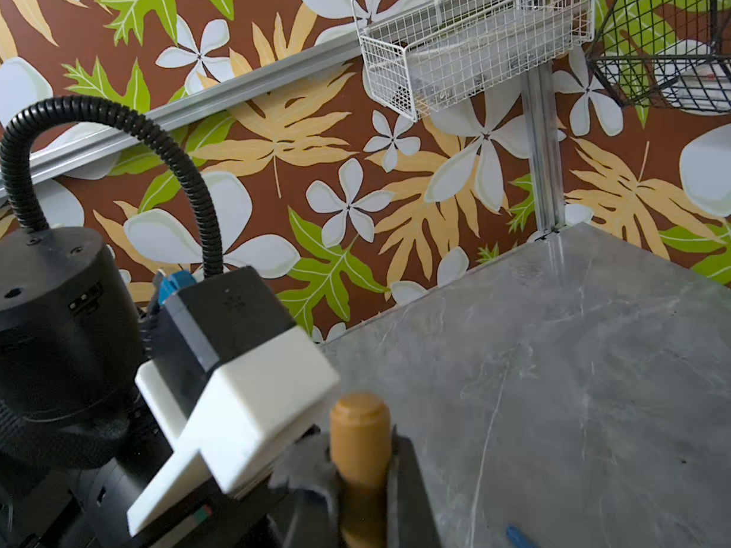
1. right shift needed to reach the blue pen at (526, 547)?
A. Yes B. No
A
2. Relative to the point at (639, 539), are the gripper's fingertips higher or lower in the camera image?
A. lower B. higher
B
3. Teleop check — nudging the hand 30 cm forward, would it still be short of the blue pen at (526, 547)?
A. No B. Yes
A
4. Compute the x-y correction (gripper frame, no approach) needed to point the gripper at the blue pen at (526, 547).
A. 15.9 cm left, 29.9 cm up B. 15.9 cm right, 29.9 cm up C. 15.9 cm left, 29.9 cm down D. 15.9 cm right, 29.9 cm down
D
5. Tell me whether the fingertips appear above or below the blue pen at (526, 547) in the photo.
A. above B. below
A
